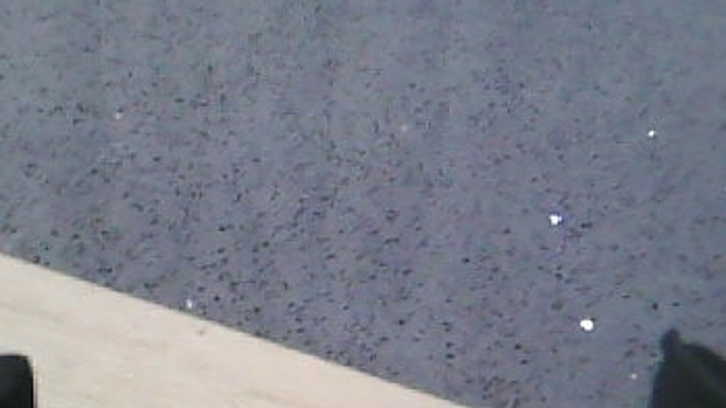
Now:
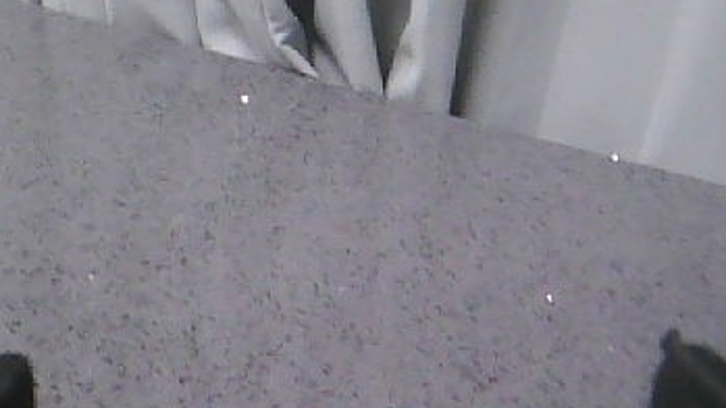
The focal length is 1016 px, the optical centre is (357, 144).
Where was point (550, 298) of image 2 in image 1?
[652, 134]
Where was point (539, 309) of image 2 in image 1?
[640, 145]
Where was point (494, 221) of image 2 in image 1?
[581, 51]
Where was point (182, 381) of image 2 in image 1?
[222, 230]
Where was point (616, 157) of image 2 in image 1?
out of view
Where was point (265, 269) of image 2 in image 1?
[316, 106]
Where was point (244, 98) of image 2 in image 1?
out of view
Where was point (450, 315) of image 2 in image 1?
[533, 154]
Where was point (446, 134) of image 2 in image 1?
out of view
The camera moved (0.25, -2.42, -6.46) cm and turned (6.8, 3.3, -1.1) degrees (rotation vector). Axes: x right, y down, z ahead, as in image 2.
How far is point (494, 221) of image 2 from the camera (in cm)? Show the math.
Match in image 1: (581, 51)
Lens distortion: small
Corrected for the turn = (581, 51) rotated by (-6.8, -3.3, 1.1) degrees = (520, 176)
Shift in y = 176 - 221 = -45 px
Pixels from centre = 176 - 144 = 32 px
Depth = (focal length · move down - pixels from centre · move ahead) / shift = (1016 · (-2.42) - 32 · (-6.46)) / (-45) = (-2458.72 - (-206.72)) / (-45) = -2252 / (-45) = 50.0 cm
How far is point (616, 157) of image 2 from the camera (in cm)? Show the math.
Match in image 1: out of view, so can't triangulate
Estimated depth ≈ 58.5 cm
